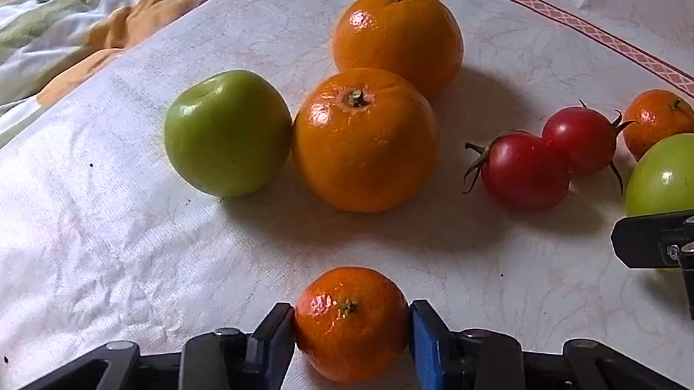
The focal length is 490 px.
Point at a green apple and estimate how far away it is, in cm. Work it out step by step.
Position in the image: (227, 129)
Edge pixels: (171, 164), (286, 107)
Size in the image = √((286 - 171)² + (164 - 107)²) = 128 px
Physical size ≈ 5.2 cm
Depth = focal length · physical size / size in the image = 490 · 5.2 / 128 = 19.9 cm
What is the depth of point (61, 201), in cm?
22.0
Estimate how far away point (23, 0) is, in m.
0.660
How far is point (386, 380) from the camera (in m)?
0.159
